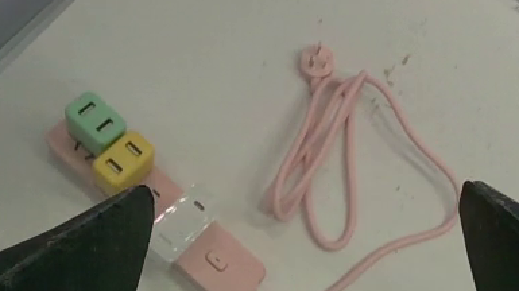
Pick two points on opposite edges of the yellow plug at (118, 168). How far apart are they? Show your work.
Physical size ≈ 4.5 cm
Edge pixels: (101, 187), (146, 141)
Size in the image = √((146 − 101)² + (187 − 141)²) = 64 px
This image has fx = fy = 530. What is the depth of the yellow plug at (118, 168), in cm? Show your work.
Depth = focal length × physical size ÷ size in the image = 530 × 4.5 ÷ 64 = 37.3 cm
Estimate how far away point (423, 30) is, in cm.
63.4
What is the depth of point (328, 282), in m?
0.46
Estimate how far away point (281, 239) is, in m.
0.46
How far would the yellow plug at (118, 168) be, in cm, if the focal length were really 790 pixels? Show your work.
Depth = focal length × physical size ÷ size in the image = 790 × 4.5 ÷ 64 = 55.5 cm
